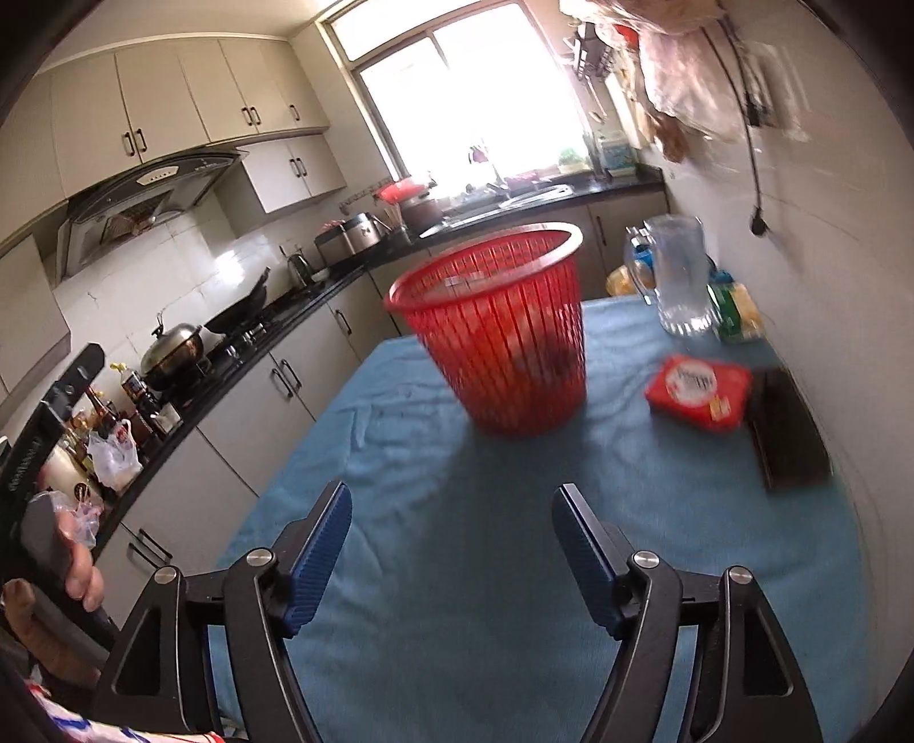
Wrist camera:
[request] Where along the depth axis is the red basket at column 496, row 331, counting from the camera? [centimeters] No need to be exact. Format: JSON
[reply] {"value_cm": 28}
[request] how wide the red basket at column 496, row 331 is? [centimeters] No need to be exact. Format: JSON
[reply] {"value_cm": 16}
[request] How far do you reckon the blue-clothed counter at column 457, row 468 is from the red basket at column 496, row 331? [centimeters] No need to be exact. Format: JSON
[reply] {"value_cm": 16}
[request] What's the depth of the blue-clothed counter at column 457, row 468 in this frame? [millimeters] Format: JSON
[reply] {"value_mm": 373}
